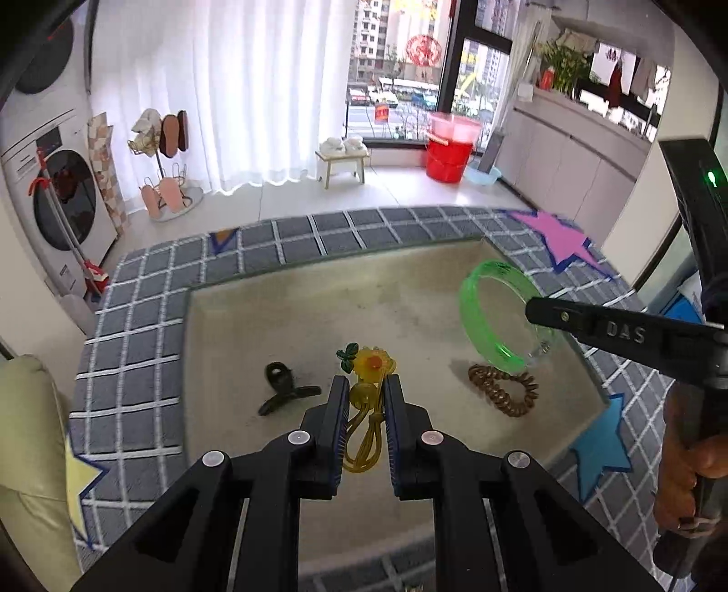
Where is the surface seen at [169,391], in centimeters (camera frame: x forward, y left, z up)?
(17.0, 15.1, -6.1)

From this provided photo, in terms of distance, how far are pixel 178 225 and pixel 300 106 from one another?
37.21 inches

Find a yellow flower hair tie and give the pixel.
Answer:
(371, 367)

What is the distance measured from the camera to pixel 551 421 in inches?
6.89

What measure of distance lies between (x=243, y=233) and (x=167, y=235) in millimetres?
1310

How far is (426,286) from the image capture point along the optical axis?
0.837ft

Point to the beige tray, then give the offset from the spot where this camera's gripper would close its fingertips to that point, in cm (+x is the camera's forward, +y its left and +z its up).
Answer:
(228, 328), offset (7.8, 11.2, 2.1)

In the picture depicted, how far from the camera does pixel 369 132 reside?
1.626m

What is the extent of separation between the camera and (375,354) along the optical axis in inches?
5.22

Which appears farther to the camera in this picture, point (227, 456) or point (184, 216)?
point (184, 216)

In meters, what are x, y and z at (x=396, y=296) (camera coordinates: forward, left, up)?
(0.245, -0.026, 0.013)

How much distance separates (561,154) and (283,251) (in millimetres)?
1807

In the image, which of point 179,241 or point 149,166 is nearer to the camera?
point 179,241

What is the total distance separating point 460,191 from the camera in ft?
5.451

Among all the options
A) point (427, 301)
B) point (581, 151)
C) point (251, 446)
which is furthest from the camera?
point (581, 151)

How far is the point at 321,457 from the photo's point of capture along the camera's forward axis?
7.1 cm

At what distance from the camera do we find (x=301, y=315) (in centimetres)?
22.3

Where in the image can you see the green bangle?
(482, 319)

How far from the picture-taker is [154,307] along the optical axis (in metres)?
0.217

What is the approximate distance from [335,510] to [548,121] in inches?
80.96
